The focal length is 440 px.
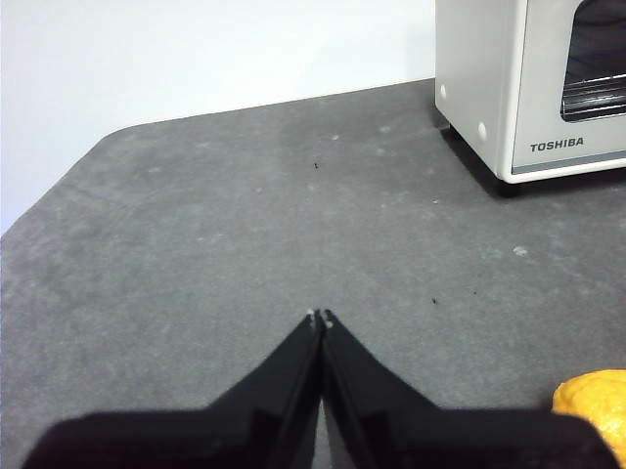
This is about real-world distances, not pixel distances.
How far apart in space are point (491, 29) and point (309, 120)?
0.341m

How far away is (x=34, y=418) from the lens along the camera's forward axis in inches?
10.56

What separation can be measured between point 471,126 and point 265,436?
40.6cm

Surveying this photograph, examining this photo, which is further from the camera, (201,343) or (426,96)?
(426,96)

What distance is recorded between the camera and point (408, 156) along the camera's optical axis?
49.8 cm

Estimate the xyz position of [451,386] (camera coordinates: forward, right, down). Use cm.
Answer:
(24.6, 7.2, 8.4)

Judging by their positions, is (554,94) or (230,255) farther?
(230,255)

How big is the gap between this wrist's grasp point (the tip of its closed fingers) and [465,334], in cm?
17.8

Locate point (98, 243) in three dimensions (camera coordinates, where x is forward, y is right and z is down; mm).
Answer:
(434, -216, 8)

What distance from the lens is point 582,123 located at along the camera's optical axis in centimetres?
34.3

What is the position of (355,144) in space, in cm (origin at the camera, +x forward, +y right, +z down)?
(55.2, 4.4, -11.4)

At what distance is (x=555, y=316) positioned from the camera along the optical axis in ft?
0.910

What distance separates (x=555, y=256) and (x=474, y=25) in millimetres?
200

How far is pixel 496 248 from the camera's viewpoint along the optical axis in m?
0.341

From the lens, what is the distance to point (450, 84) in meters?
0.467

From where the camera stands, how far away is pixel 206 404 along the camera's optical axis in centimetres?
26.0

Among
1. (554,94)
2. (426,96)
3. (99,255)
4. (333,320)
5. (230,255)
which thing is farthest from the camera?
(426,96)

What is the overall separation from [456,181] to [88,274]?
350 mm

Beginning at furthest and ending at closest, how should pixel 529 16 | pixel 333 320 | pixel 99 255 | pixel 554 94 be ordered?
pixel 99 255
pixel 554 94
pixel 529 16
pixel 333 320

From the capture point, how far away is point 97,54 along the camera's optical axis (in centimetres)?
67.5

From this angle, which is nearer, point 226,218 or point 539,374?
point 539,374

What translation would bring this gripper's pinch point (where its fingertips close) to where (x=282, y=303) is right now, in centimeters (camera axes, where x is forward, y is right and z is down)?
(19.9, -2.9, 2.0)

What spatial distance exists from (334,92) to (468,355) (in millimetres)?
571

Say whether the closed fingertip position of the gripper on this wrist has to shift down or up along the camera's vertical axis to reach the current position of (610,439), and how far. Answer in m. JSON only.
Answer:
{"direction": "down", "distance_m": 0.051}

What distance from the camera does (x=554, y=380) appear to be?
0.240 metres

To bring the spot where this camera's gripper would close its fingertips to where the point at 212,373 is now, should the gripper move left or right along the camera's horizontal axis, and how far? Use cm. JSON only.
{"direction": "left", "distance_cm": 6.8}

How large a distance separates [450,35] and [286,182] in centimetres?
22.2
